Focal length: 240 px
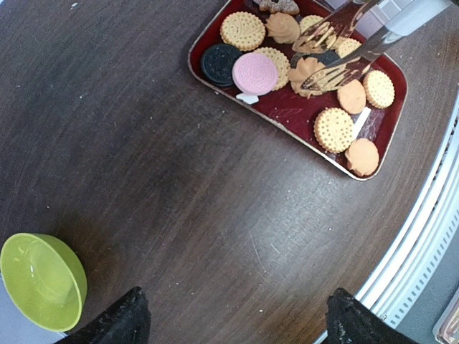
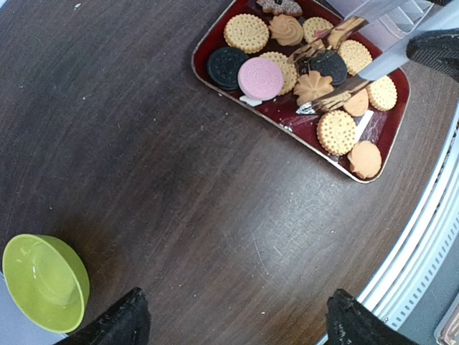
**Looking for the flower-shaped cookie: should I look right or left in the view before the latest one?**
Right.

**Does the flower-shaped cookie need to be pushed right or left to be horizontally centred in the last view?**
Left.

